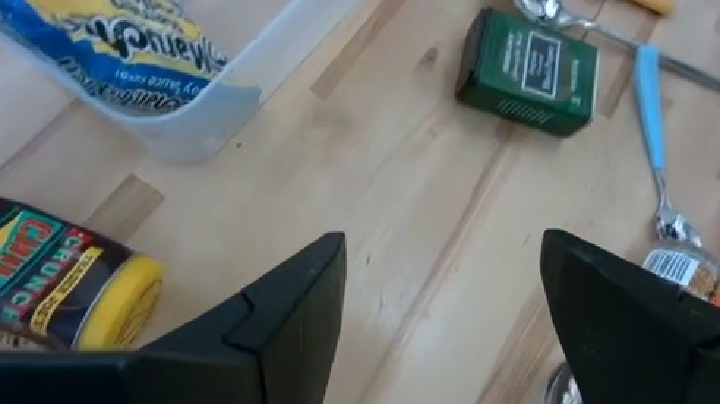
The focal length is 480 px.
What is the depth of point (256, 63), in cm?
22.3
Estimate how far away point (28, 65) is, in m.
0.25
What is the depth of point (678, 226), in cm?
30.2
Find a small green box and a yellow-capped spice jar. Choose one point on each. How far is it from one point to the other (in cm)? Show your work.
Small green box: at (529, 72), depth ~ 28.9 cm
Yellow-capped spice jar: at (31, 264), depth ~ 18.9 cm
Difference across the image ~ 24.7 cm
Depth difference = 28.9 - 18.9 = 10.0 cm
Distance = sqrt(difference across the image**2 + depth difference**2) = sqrt(24.7**2 + 10.0**2) = 26.6 cm
